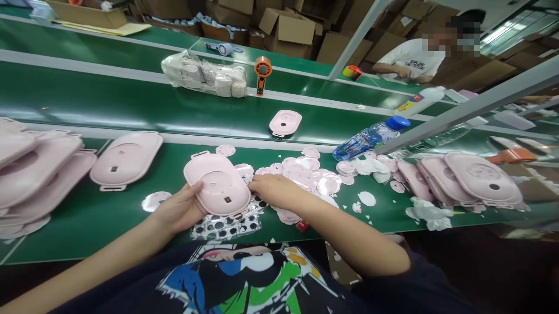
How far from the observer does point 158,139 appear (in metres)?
0.344

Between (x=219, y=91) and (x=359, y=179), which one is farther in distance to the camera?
(x=219, y=91)

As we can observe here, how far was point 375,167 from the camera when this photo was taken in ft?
1.368

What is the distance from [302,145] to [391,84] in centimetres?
121.7

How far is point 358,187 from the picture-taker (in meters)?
0.407

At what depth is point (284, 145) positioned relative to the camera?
433mm

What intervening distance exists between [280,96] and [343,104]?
1.074 feet

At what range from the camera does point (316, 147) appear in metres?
0.453

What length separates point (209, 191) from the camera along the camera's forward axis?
0.889 ft

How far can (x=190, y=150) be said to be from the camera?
0.366 metres

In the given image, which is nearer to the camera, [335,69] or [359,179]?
[359,179]

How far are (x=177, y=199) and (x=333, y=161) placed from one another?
0.421 metres

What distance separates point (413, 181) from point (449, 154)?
0.490 feet

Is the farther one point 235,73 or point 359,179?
point 235,73

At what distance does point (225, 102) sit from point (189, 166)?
0.405 metres

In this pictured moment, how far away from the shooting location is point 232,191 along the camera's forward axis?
0.914ft

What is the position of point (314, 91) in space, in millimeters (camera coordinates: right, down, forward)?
(463, -1153, 1814)

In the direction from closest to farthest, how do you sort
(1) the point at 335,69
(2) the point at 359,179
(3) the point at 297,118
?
(2) the point at 359,179 < (3) the point at 297,118 < (1) the point at 335,69

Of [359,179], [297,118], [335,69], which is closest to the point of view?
[359,179]

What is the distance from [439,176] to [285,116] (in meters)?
0.522

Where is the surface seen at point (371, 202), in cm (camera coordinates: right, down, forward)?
(26.0, 16.9, 38.6)

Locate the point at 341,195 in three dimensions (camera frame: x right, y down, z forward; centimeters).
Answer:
(16.8, 13.9, 37.4)

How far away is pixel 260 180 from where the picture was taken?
0.279 m
